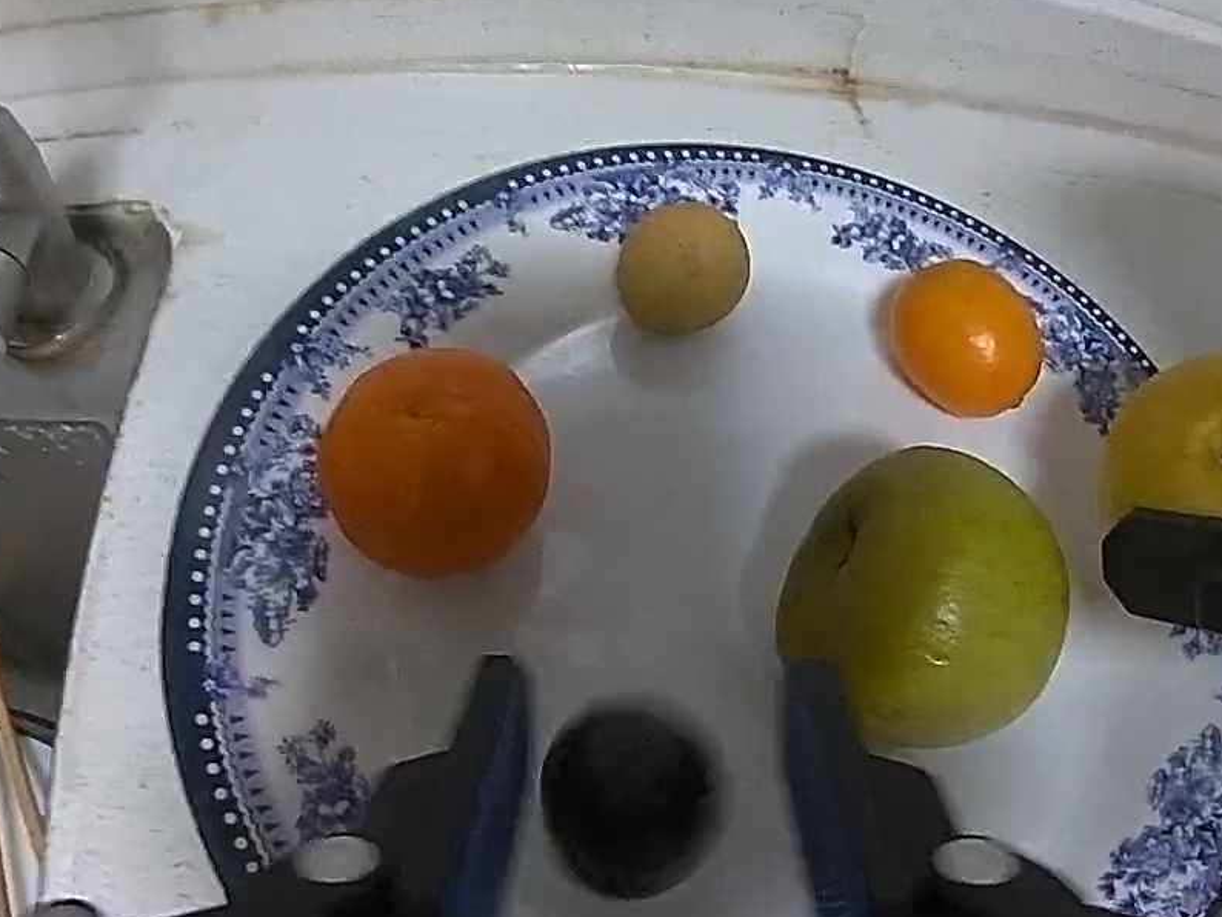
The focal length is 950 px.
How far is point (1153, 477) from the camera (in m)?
0.148
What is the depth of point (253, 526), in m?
0.158
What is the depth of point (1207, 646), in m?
0.168
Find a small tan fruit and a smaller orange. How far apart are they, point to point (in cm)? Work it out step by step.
Small tan fruit: pixel (682, 268), depth ~ 19.0 cm
Smaller orange: pixel (965, 339), depth ~ 18.5 cm
Offset in the image plane ~ 5.9 cm
Depth offset = 19.0 - 18.5 = 0.5 cm
Straight-line distance = sqrt(offset in the image plane**2 + depth offset**2) = sqrt(5.9**2 + 0.5**2) = 5.9 cm
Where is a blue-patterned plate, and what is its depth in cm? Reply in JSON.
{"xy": [237, 477], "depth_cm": 16.1}
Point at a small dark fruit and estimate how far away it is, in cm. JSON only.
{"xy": [628, 802], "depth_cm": 10.0}
